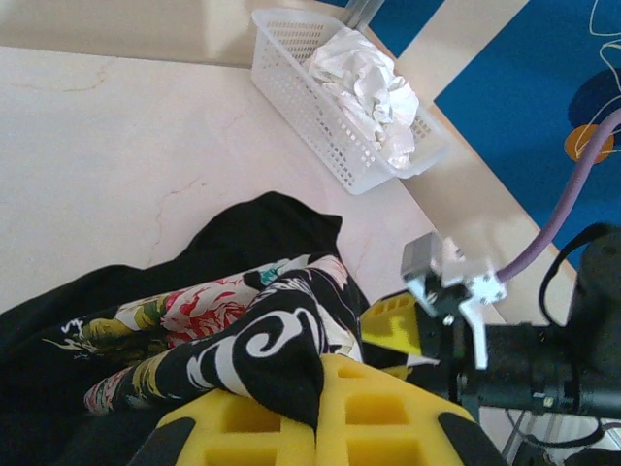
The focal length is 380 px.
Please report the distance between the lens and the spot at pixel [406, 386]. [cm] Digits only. 7.3
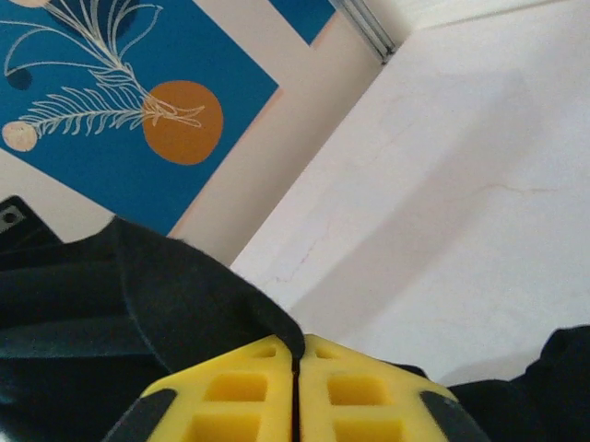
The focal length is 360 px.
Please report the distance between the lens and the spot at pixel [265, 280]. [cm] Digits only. 63.8
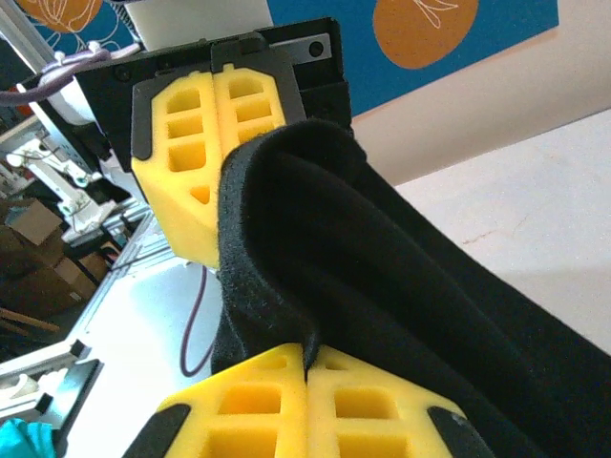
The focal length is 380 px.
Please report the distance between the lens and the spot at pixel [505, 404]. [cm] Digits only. 8.4
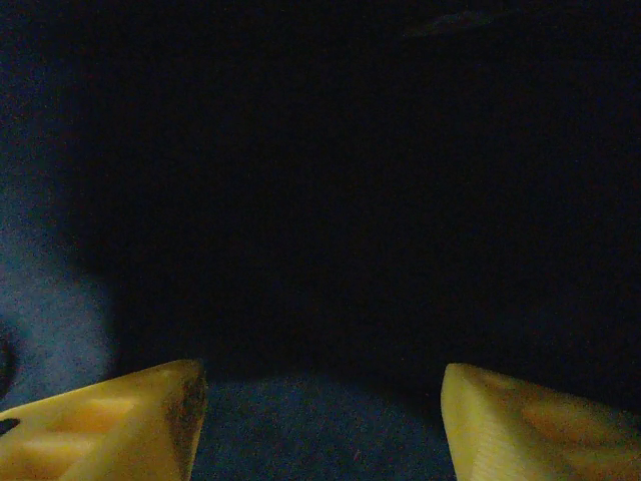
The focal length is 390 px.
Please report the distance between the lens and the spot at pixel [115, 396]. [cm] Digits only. 7.2
